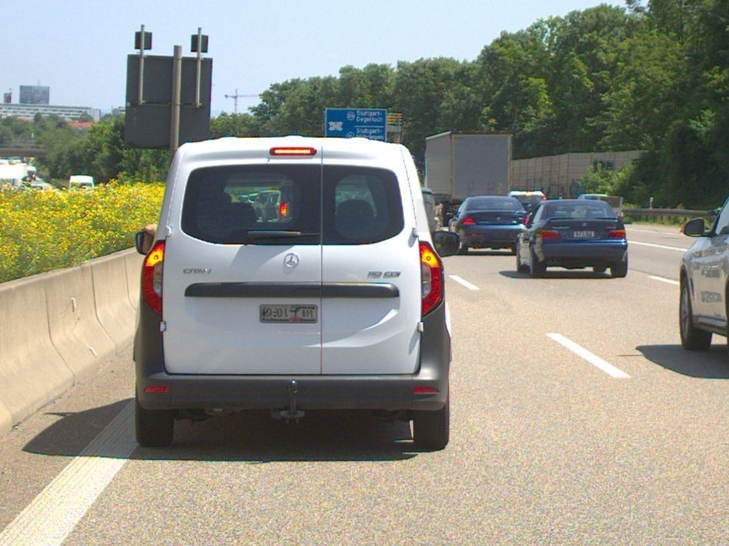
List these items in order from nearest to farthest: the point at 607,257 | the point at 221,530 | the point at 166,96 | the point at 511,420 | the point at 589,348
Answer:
1. the point at 221,530
2. the point at 511,420
3. the point at 589,348
4. the point at 607,257
5. the point at 166,96

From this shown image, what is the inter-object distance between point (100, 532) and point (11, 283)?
6.28m

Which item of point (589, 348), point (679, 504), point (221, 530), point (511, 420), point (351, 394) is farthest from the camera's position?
point (589, 348)

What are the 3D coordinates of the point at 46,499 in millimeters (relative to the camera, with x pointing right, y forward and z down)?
(-1527, 11843, 1077)

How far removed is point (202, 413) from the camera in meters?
13.1

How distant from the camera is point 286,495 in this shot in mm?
12085

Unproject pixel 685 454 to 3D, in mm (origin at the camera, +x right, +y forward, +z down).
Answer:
(1840, 14113, 1032)

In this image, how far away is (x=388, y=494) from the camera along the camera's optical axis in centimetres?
1216

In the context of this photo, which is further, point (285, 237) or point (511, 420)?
point (511, 420)

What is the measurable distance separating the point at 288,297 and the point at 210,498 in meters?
1.51

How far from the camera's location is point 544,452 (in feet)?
46.8

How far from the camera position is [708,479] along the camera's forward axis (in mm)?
12925

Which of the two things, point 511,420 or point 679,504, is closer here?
point 679,504

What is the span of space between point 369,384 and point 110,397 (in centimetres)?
470

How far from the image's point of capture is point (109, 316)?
21.4 m

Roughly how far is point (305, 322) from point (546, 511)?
85.9 inches

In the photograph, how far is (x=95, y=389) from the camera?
1811 cm

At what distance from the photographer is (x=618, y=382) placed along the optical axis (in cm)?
1941

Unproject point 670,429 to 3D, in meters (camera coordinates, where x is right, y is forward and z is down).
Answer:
(1.94, 15.61, 0.98)

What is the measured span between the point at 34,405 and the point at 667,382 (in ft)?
19.5

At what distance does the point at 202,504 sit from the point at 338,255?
197 centimetres

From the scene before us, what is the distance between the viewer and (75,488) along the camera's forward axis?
1224 cm

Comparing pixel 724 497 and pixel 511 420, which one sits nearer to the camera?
pixel 724 497
